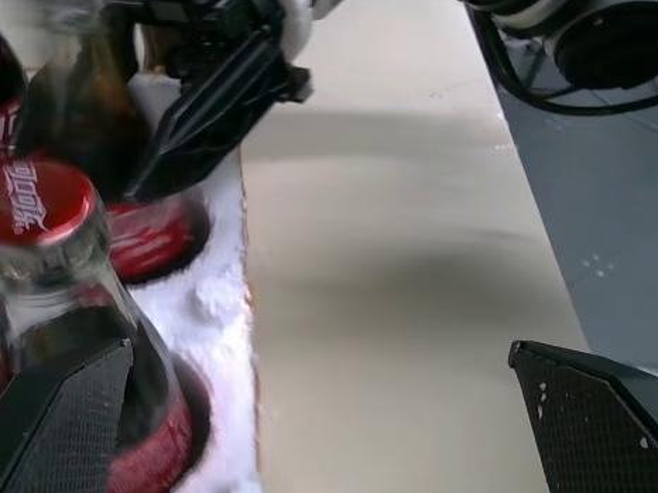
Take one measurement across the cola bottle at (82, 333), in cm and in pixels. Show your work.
Actual size ~ 3.5 cm
Endpoints: (0, 370), (138, 308)
Apparent size = sqrt((138 - 0)**2 + (370 - 308)**2) = 151 px
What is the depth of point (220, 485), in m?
0.161
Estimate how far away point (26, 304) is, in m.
0.114
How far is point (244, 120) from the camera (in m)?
0.204
